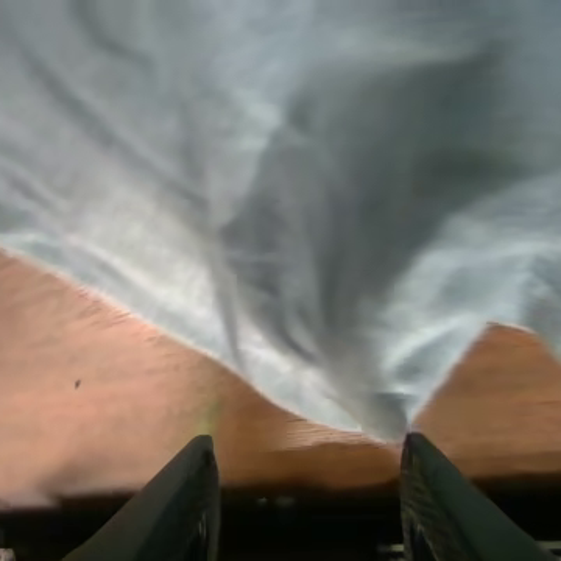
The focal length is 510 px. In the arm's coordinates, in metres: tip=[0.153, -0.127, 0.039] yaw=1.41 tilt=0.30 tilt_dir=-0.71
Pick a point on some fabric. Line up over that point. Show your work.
Fabric: at (345, 179)
Going straight down, the gripper lands at: (338, 306)
Offset right in the image: about 0.000 m
Offset up in the image: about 0.031 m
Image right, in the arm's axes = (cos(yaw), sin(yaw)) = (cos(1.41), sin(1.41)) = (0.160, 0.987)
Image up, in the arm's axes = (-sin(yaw), cos(yaw)) = (-0.987, 0.160)
Move = offset right * image right + offset up * image up = 0.000 * (0.160, 0.987) + 0.031 * (-0.987, 0.160) = (-0.031, 0.005) m
Goal = tip + move = (0.153, -0.127) + (-0.031, 0.005) = (0.122, -0.122) m
Distance to move = sqrt((-0.031)^2 + 0.005^2) = 0.031 m
Already lined up (within 0.02 m)? 0.031 >= 0.02, so no
